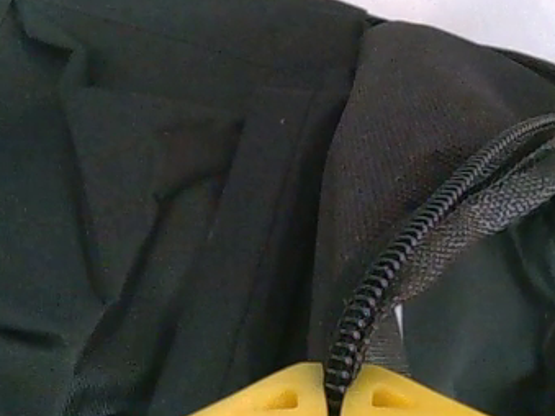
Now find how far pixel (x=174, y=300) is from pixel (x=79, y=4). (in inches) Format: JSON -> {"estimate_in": 6.1}
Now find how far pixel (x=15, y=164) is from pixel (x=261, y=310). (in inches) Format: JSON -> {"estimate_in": 5.0}
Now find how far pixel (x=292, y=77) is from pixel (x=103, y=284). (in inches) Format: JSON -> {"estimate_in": 5.4}
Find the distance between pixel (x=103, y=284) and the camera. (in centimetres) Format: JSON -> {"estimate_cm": 28.0}
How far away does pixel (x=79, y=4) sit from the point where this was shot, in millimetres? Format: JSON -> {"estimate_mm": 322}
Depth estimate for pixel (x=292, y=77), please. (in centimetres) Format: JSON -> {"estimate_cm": 33.0}
